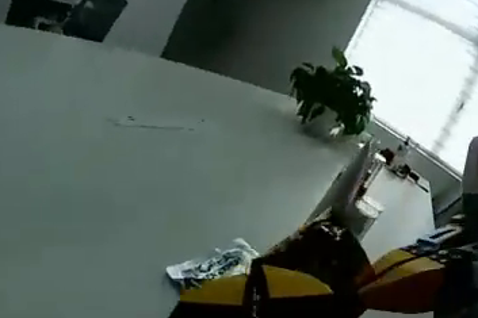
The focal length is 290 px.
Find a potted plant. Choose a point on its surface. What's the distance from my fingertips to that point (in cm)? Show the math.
Where the fingertips would meet: at (245, 248), depth ≈ 12.4 cm
Potted plant: at (324, 91), depth ≈ 108.3 cm
Ahead = object depth − fingertip depth = 108.3 − 12.4 = 95.9 cm
Right of the fingertips ≈ 28.7 cm
Down from the fingertips ≈ -23.4 cm
Straight-line distance = √(ahead² + right² + down²) = √(95.9² + 28.7² + (-23.4)²) = 102.8 cm
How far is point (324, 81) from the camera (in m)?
1.089
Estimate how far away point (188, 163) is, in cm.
43.9
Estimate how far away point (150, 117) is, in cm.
52.7
